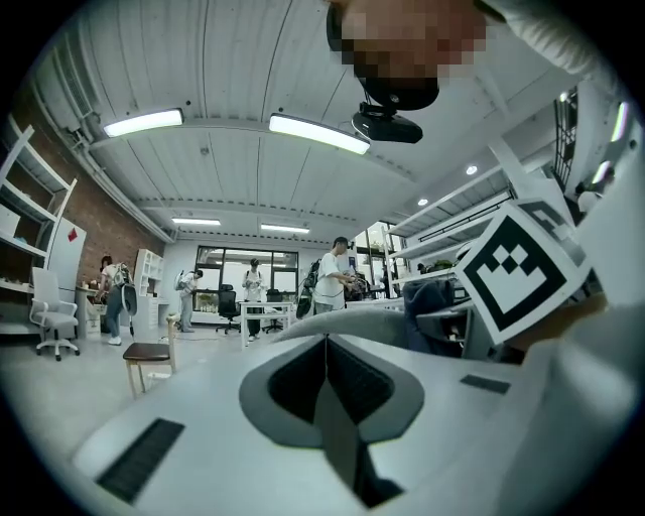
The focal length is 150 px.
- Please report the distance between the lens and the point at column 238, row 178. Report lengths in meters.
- approximately 2.39 m
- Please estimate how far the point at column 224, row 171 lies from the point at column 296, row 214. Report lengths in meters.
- approximately 1.85 m
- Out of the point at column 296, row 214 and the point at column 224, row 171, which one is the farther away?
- the point at column 296, row 214
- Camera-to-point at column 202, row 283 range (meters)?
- approximately 4.11 m
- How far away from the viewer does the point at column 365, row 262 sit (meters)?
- approximately 6.60 m
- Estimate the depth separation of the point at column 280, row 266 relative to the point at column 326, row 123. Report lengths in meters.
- approximately 3.54 m
